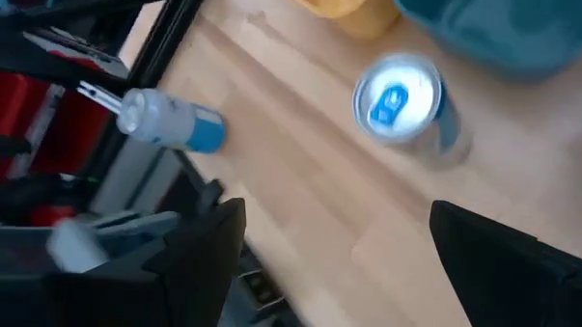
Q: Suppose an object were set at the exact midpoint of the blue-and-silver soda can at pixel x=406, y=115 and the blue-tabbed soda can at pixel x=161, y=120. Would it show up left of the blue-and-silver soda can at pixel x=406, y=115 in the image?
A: yes
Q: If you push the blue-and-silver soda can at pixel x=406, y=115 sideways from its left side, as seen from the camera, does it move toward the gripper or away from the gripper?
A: away from the gripper
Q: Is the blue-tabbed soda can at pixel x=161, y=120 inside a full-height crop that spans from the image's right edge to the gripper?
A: no
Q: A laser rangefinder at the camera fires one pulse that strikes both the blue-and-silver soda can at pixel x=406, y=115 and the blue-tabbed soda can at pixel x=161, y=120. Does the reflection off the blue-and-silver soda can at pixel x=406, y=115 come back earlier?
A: yes
